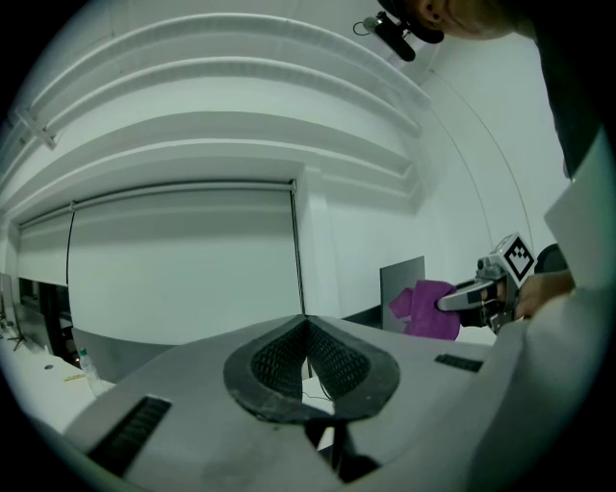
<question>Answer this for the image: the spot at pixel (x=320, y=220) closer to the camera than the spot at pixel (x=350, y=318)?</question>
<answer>no</answer>
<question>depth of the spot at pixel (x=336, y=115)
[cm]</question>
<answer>77.0 cm</answer>
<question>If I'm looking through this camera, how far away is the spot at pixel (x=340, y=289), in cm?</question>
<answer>68.2 cm</answer>
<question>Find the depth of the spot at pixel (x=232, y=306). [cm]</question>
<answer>67.2 cm</answer>
